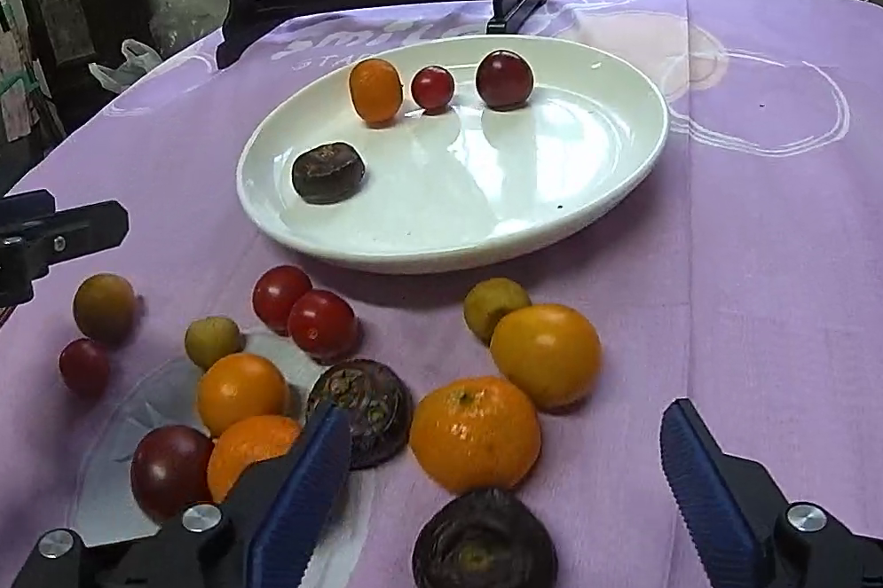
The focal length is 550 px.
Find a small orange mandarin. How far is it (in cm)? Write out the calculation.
Position in the image: (376, 92)
Edge pixels: (350, 98), (403, 87)
Size in the image = √((403 - 350)² + (98 - 87)²) = 54 px
Real size ≈ 3.6 cm
Distance = focal length × real size / size in the image = 550 × 3.6 / 54 = 36.7 cm
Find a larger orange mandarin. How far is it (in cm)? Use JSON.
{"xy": [476, 434], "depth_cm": 16.6}
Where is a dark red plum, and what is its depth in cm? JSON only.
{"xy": [505, 79], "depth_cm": 34.3}
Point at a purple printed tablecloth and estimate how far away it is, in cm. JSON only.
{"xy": [860, 303], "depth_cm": 21.1}
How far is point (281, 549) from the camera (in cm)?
7.5
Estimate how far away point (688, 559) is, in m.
0.15
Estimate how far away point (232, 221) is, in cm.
31.2
